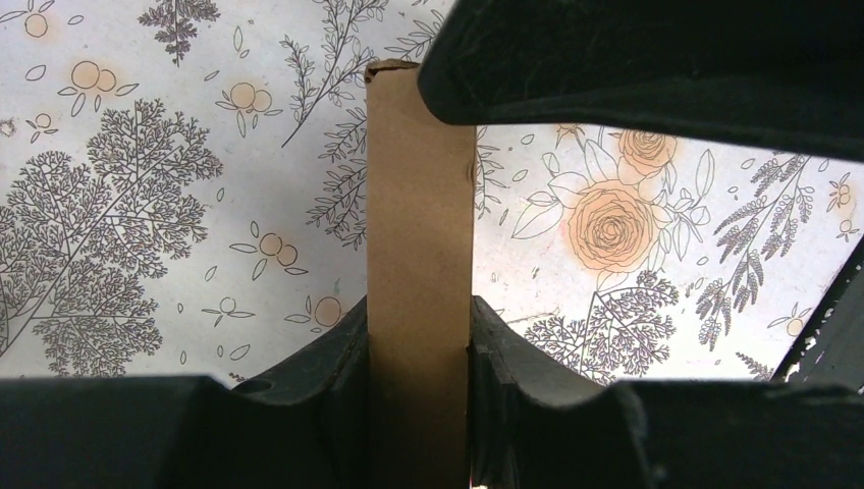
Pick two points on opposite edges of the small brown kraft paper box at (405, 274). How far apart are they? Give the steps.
Physical size ≈ 2.3 cm
Edges: (368, 274), (471, 274)
Size in pixels = 471 - 368 = 103 px
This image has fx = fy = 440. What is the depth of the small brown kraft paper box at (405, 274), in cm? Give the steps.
Depth = focal length * physical size / size in pixels = 440 * 2.3 / 103 = 9.8 cm
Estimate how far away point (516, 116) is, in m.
0.079
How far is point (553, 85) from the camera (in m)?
0.071
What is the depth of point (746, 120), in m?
0.060
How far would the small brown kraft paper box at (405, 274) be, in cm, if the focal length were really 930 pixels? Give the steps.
Depth = focal length * physical size / size in pixels = 930 * 2.3 / 103 = 20.8 cm
